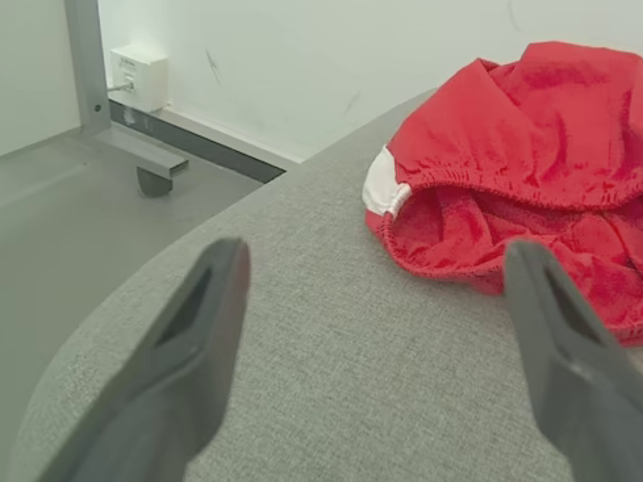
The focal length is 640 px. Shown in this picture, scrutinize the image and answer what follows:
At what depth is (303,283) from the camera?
1.014ft

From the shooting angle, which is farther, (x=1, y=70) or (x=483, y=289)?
(x=1, y=70)

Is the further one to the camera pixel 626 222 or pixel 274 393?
pixel 626 222

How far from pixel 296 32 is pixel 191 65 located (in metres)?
0.22

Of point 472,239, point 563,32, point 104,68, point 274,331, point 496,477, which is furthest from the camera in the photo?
point 104,68

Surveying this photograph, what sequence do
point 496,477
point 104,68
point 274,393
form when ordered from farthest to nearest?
point 104,68
point 274,393
point 496,477

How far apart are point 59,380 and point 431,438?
0.16 m

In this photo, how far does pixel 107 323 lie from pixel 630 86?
32.2 centimetres

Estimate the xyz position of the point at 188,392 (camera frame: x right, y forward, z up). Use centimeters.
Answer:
(-1.6, 8.0, -1.9)

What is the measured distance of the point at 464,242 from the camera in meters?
0.31

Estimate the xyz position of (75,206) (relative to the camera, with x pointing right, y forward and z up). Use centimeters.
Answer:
(-39.7, 104.2, 5.6)

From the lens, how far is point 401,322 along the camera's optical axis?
28.6 centimetres

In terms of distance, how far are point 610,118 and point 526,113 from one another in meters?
0.05

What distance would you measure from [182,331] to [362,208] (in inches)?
11.02

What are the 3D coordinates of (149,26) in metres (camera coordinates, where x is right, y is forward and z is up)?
(-0.276, 1.027, 0.347)

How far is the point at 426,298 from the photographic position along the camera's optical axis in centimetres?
29.8

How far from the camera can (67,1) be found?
921 mm

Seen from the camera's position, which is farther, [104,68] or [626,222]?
[104,68]

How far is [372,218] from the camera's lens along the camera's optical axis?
0.32 m

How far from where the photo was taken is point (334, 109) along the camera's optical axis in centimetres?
91.6

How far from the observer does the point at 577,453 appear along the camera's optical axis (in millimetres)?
78

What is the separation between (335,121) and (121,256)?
1.213ft

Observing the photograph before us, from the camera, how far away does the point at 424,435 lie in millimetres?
244
